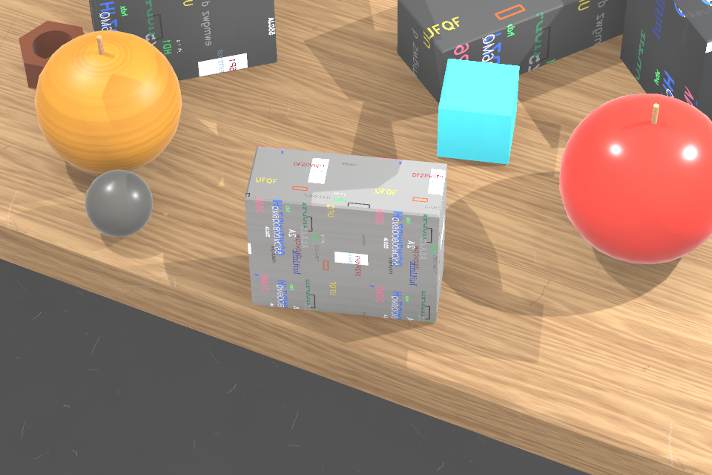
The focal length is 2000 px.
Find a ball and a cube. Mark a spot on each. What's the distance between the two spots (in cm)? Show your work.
Ball: pixel (119, 203), depth: about 91.2 cm
Cube: pixel (478, 110), depth: about 94.0 cm
Gap in the image plane: about 17.1 cm
Depth gap = 94.0 - 91.2 = 2.8 cm
Distance = sqrt(gap in the image plane^2 + depth gap^2) = sqrt(17.1^2 + 2.8^2) = 17.3 cm
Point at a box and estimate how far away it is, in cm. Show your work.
Location: (346, 233)
Edges: (246, 225), (444, 243)
Size in the image = sqrt((444 - 246)^2 + (243 - 225)^2) = 199 px
Actual size: about 8.6 cm
Depth = focal length * actual size / size in the image = 2000 * 8.6 / 199 = 86.4 cm
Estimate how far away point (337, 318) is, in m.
0.901
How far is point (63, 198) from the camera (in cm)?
95.1
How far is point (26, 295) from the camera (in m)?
1.781
